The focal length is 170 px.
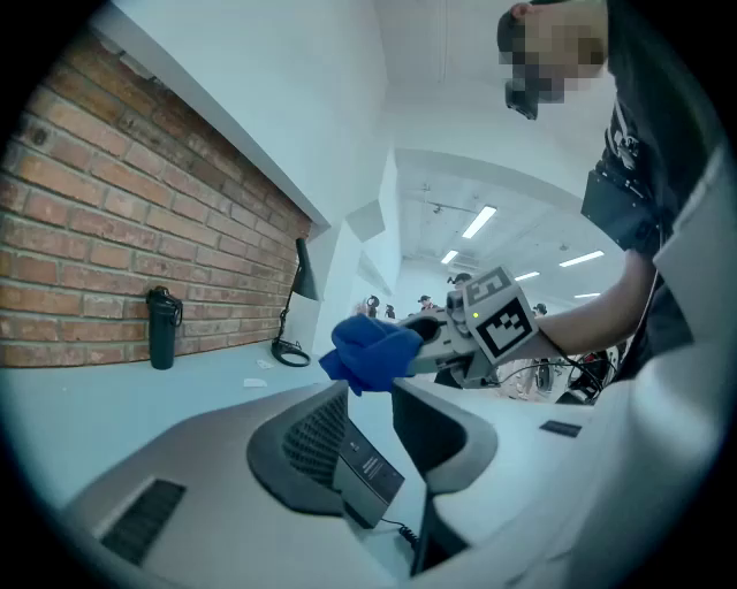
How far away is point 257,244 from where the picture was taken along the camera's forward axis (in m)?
0.59

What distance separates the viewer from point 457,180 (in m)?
2.13

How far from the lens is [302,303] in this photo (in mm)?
866

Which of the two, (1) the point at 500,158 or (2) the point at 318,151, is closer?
(2) the point at 318,151

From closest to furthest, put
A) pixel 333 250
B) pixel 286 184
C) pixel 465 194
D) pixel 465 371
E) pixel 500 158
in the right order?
pixel 465 371 → pixel 286 184 → pixel 333 250 → pixel 500 158 → pixel 465 194

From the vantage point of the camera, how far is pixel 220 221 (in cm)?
42.9

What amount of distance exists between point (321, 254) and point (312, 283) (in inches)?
8.12

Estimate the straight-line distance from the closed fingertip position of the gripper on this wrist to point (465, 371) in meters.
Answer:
0.13

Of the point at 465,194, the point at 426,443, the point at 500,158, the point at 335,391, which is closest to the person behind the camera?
the point at 426,443

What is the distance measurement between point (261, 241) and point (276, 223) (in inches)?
4.13

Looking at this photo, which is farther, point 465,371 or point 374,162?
point 374,162

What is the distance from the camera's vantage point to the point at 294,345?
0.79 metres

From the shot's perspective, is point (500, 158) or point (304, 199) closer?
point (304, 199)

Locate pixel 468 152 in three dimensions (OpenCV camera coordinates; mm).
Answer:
(772, -1099, 1024)

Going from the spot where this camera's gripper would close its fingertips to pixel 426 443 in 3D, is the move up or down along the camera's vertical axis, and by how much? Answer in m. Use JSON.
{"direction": "down", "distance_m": 0.025}

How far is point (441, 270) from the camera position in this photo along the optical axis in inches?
178.65

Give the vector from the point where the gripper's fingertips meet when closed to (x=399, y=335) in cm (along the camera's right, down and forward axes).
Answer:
(3.0, 0.0, 10.2)

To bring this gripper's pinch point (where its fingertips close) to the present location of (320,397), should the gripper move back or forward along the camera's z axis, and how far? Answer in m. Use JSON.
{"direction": "back", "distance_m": 0.028}

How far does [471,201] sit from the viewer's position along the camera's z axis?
2.48m

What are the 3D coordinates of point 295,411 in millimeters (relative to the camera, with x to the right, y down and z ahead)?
(-33, 53, 65)

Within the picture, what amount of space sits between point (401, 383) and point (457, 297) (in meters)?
0.16

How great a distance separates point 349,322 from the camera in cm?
24.2

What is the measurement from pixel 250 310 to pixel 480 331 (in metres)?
0.74

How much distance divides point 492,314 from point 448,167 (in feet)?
5.19

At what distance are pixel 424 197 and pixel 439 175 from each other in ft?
1.85

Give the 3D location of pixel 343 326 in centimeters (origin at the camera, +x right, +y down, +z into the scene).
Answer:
(-3.6, 4.7, 24.2)

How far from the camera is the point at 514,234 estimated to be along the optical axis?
9.310 feet
